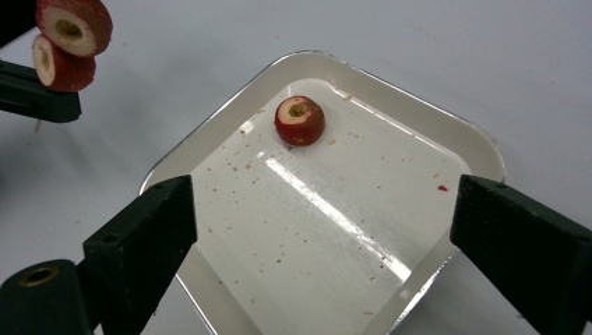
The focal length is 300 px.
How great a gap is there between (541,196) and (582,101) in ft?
0.202

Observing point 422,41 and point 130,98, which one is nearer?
point 422,41

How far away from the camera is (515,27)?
191 mm

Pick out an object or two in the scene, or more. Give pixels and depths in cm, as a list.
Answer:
- tray (482, 150): 14.2 cm

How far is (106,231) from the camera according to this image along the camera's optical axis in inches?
2.47

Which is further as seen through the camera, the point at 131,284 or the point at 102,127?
the point at 102,127

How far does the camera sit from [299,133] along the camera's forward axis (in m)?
0.170

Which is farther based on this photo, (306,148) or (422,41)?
(422,41)

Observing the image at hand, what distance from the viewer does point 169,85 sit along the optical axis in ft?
0.815

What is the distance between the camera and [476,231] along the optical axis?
0.276 ft

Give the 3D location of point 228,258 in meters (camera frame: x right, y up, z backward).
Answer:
(-0.035, -0.048, -0.159)

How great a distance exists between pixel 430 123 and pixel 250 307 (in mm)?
130

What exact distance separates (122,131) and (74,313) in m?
0.219

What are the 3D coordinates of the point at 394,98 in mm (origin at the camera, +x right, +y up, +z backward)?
(55, 38, -169)

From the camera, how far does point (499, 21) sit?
19.7 cm

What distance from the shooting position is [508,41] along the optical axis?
18.7 cm

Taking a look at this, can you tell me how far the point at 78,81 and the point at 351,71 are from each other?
0.153 meters

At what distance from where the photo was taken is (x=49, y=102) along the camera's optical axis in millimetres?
171
